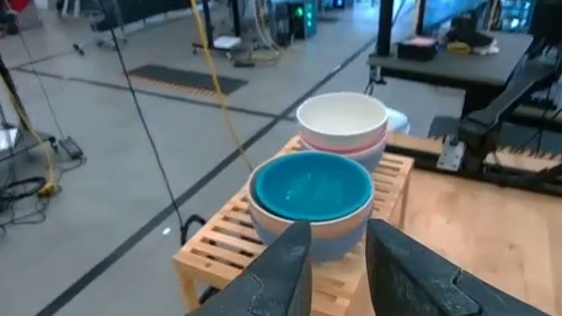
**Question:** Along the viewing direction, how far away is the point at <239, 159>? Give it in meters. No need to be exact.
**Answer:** The distance from the camera to the point at <239, 159> is 2.80m.

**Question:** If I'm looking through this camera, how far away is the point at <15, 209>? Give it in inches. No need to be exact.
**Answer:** From the lens, the point at <15, 209> is about 96in away.

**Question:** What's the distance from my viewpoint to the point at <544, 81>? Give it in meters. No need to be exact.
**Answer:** The point at <544, 81> lies at roughly 0.96m from the camera.

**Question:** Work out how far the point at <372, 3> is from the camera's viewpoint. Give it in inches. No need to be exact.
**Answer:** Seen from the camera, the point at <372, 3> lies at a depth of 238in.

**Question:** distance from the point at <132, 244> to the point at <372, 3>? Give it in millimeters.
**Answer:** The point at <372, 3> lies at a distance from the point at <132, 244> of about 5299mm.

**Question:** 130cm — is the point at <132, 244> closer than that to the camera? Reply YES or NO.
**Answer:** NO

